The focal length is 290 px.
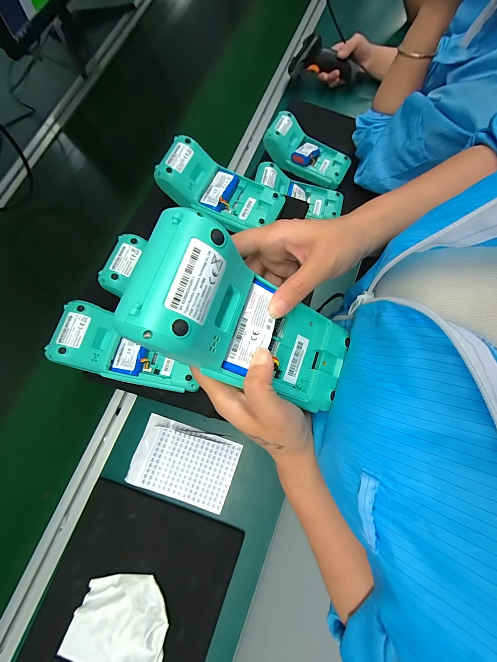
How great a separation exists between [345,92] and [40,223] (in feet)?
2.48

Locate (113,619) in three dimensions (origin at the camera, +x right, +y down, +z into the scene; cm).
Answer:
(-18.4, 40.6, 40.9)

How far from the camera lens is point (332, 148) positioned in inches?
24.11

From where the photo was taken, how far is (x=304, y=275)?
8.02 inches

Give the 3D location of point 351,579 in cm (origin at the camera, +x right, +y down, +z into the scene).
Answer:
(8.7, 20.7, 22.4)

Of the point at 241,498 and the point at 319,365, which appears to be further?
the point at 241,498

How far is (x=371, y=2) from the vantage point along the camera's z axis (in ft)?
2.68

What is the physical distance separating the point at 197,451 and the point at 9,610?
35.2cm

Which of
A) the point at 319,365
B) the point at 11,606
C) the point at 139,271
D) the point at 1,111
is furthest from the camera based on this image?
the point at 1,111

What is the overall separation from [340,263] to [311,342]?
68 millimetres

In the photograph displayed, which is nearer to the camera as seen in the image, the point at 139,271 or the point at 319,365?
the point at 139,271

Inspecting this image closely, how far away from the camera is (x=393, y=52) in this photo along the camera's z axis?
2.146 feet

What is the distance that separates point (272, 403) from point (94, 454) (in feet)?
1.50

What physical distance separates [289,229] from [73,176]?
740mm

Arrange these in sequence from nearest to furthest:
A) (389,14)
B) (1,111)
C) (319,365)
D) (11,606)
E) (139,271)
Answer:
1. (139,271)
2. (319,365)
3. (11,606)
4. (1,111)
5. (389,14)

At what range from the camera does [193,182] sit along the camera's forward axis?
0.43 meters

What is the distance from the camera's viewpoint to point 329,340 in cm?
23.3

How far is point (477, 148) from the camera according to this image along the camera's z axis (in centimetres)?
27.1

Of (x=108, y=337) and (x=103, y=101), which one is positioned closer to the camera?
(x=108, y=337)

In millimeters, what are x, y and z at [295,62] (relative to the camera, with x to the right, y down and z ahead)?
(109, -575, 657)

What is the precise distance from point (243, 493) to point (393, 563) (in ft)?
1.21

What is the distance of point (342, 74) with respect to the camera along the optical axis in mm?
671

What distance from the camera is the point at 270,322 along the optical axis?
212 millimetres
